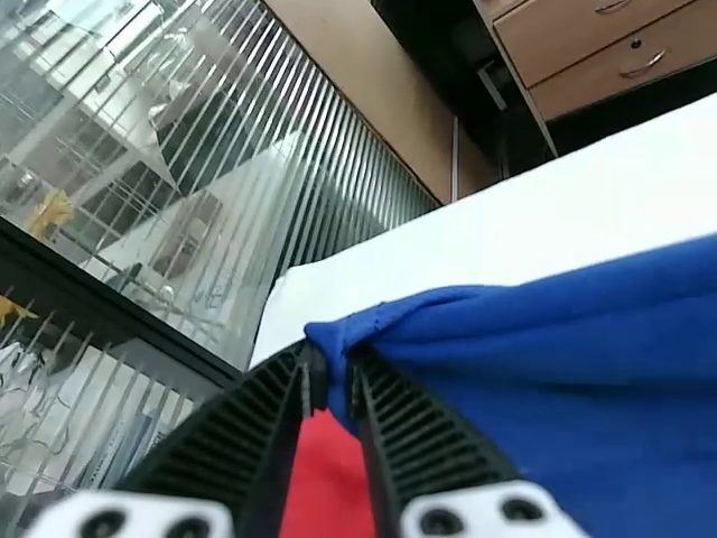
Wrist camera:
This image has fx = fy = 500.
* **camera-to-surface at (390, 438) distance:** 0.094 meters
* **direct distance the surface at (646, 48)–the surface at (491, 19):** 0.397 meters
* **more distant of the surface at (452, 170) / the surface at (438, 277):** The surface at (452, 170)
* **the surface at (646, 48) minus the surface at (93, 54) depth:** 0.522 meters
* **the surface at (601, 247) z-depth:** 0.475 meters
* **the surface at (491, 19) depth estimate:** 1.308 meters
* **dist the surface at (390, 438) to the surface at (438, 277):** 0.500 meters
* **distance the surface at (601, 247) to the surface at (93, 54):** 0.744 meters
